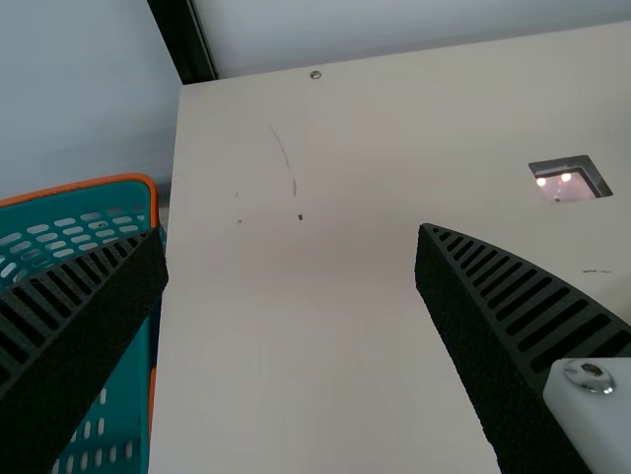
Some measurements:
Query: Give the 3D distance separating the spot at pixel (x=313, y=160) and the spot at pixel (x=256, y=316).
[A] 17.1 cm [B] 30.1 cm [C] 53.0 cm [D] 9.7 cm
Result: A
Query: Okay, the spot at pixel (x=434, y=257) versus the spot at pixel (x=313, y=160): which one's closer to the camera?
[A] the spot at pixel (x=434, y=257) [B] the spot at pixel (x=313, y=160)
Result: A
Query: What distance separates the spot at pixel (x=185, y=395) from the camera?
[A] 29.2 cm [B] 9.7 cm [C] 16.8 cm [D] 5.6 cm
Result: A
